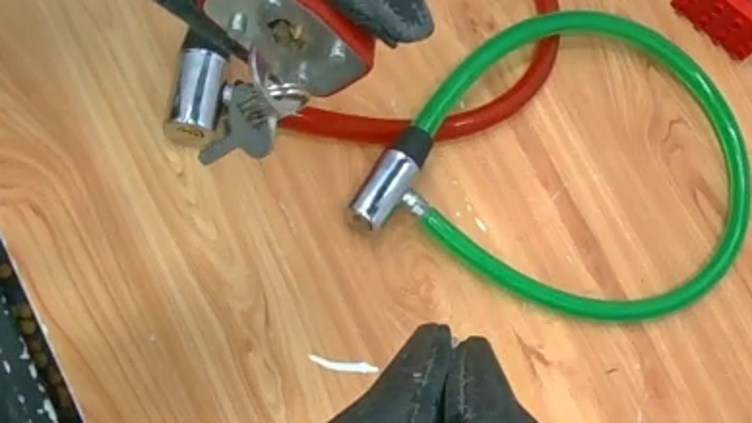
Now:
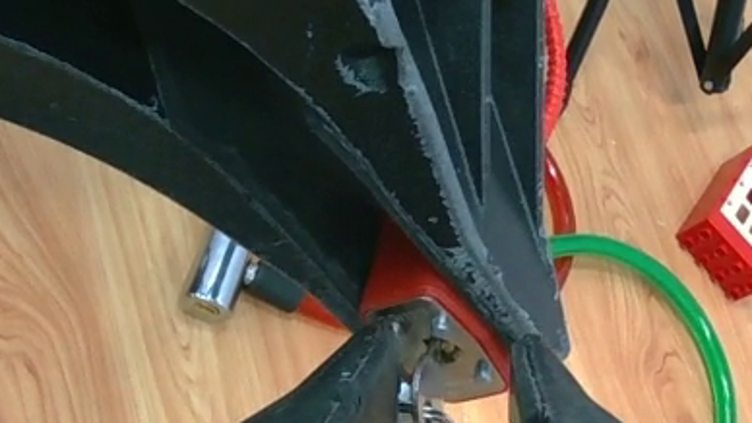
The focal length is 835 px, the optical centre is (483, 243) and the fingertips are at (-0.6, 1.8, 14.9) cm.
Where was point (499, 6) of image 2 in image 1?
out of view
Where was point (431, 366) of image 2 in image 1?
[282, 52]
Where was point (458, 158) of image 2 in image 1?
out of view
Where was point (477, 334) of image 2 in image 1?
[318, 9]
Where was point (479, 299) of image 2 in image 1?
out of view
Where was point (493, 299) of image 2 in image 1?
out of view
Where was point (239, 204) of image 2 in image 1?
out of view
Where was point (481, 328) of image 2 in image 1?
[320, 2]
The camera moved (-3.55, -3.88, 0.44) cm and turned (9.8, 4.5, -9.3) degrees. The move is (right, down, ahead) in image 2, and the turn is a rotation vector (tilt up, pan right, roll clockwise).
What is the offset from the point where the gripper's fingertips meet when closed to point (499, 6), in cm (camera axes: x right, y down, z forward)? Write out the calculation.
Match in image 1: out of view, so can't triangulate
Depth by eye ~ 15.7 cm
Right of the camera = (x - centre x) * depth / focal length = (499 - 483) * 15.7 / 835 = 0.3 cm
Down from the camera = (y - centre y) * depth / focal length = (6 - 243) * 15.7 / 835 = -4.5 cm
From the fingertips = (right, down, depth) - fingertips = (0.3, -4.5, 15.7) - (-0.6, 1.8, 14.9) = (0.9, -6.3, 0.8) cm
Would closing now pinch that exact spot? no
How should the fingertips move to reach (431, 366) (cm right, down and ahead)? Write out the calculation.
Match in image 1: (282, 52)
Lens distortion: small
With the camera's turn undone = (282, 52) rotated by (-9.8, -4.5, 9.3) degrees = (240, 160)
Shift in y = 160 - 366 = -206 px
Pixels from centre = 160 - 243 = -83 px
Depth = (focal length * move down - pixels from centre * move ahead) / shift = (835 * (-3.88) - (-83) * 0.44) / (-206) = (-3239.8 - (-36.52)) / (-206) = -3203.28 / (-206) = 15.5 cm
Right of the camera = (x - centre x) * depth / focal length = (431 - 483) * 15.5 / 835 = -1.0 cm
Down from the camera = (y - centre y) * depth / focal length = (366 - 243) * 15.5 / 835 = 2.3 cm
From the fingertips = (right, down, depth) - fingertips = (-1.0, 2.3, 15.5) - (-0.6, 1.8, 14.9) = (-0.4, 0.5, 0.6) cm
Would closing now pinch that exact spot? yes
